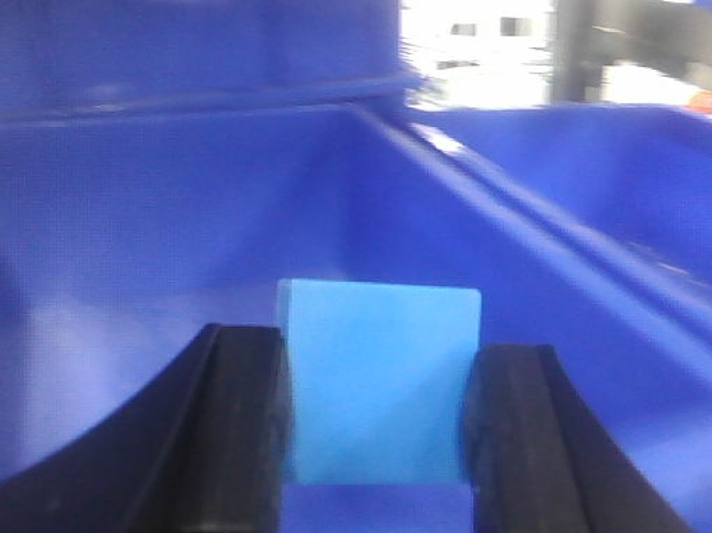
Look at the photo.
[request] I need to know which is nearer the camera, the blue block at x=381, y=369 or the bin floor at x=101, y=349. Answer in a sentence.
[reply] Between the blue block at x=381, y=369 and the bin floor at x=101, y=349, the lens is nearest to the blue block.
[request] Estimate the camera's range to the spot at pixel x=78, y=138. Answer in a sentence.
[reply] The spot at pixel x=78, y=138 is at a depth of 51.5 cm.
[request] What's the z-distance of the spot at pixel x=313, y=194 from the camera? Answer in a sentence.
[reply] In this image, the depth of the spot at pixel x=313, y=194 is roughly 60.6 cm.
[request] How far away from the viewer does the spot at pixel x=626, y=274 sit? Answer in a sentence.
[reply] The estimated depth of the spot at pixel x=626, y=274 from the camera is 33.9 cm.
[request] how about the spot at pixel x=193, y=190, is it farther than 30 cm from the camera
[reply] yes
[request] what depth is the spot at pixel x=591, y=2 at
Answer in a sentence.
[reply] The distance between the lens and the spot at pixel x=591, y=2 is 97.0 cm.
